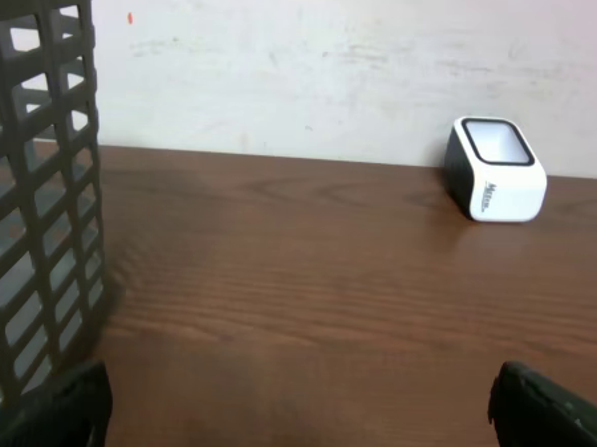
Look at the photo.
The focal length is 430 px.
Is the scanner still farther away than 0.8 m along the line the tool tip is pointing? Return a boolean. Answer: False
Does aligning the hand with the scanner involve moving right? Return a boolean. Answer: True
